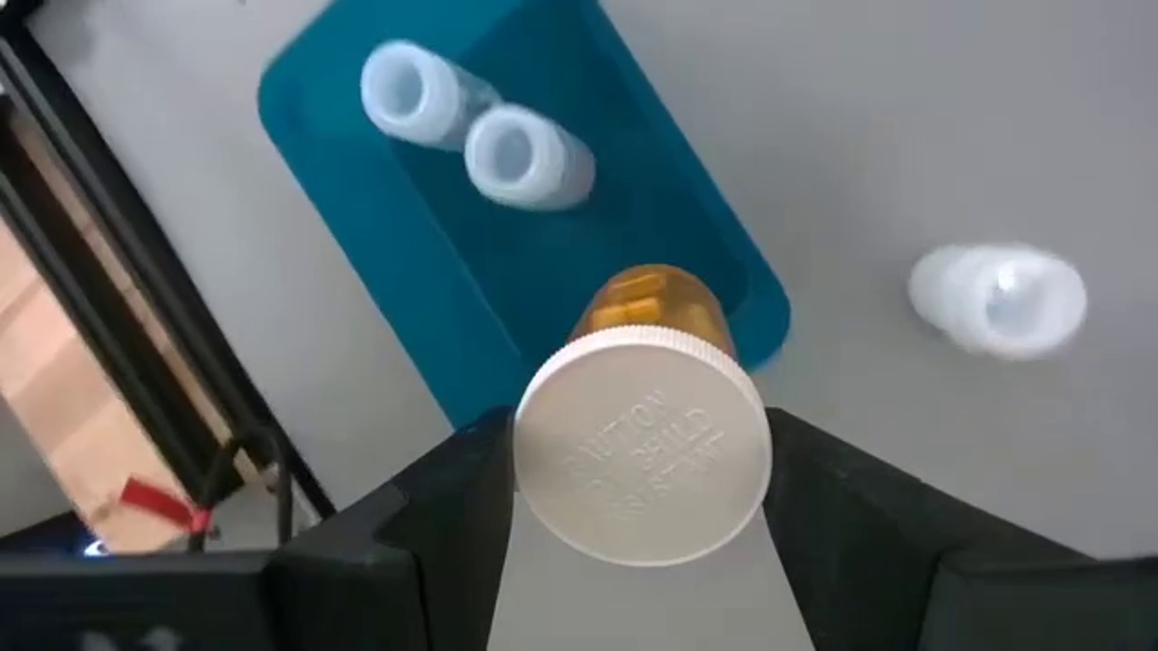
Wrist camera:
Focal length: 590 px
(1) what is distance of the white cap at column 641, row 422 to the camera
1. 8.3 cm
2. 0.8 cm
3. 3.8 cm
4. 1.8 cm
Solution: 1
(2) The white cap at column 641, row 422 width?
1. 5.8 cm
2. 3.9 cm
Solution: 2
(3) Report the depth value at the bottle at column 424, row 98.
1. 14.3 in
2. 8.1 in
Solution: 2
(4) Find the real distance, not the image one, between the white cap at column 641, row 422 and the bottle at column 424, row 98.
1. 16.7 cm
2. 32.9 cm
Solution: 1
